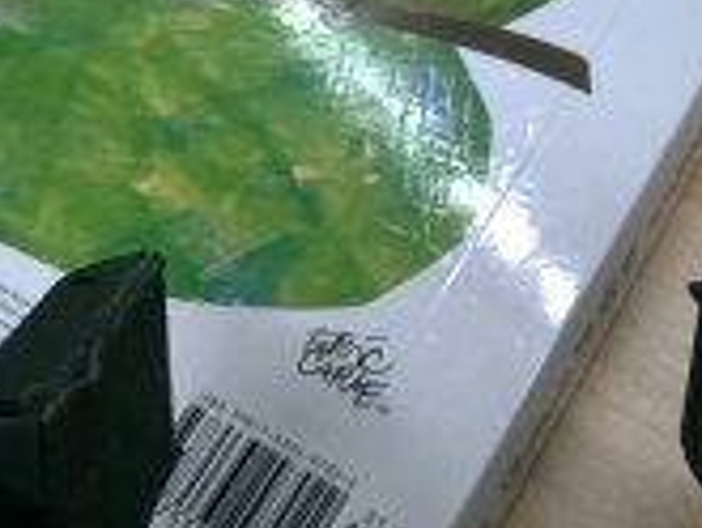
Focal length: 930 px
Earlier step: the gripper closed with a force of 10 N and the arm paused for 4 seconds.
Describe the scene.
A glossy white item with a large green painted shape and a barcode lies on a light wooden surface. Bright light reflects off its cover. Dark gripper fingers show at the left and right edges.
how far is the book at (x=159, y=100) from the point at (x=197, y=274) in real life
2.9 cm
Estimate the true distance between the point at (x=129, y=180) and the point at (x=627, y=470).
7.5 cm
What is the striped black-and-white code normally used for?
Scanning to identify a product
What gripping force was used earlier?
The gripper closed with a force of 10 N.
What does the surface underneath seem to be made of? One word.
Wood
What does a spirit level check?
A spirit level checks whether a surface is perfectly horizontal or vertical.
The book at (x=159, y=100) — depth?
12.9 cm
